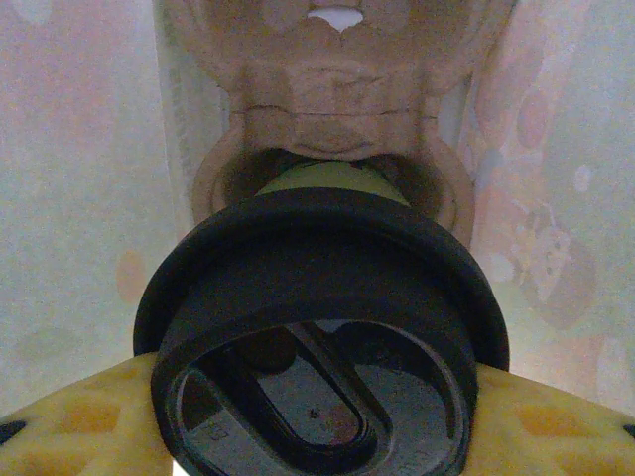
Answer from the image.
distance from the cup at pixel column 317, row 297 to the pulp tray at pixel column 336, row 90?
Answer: That's roughly 10.9 cm.
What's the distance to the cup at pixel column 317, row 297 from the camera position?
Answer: 6.3 cm or so.
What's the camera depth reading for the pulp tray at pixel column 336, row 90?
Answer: Estimated at 14.9 cm.
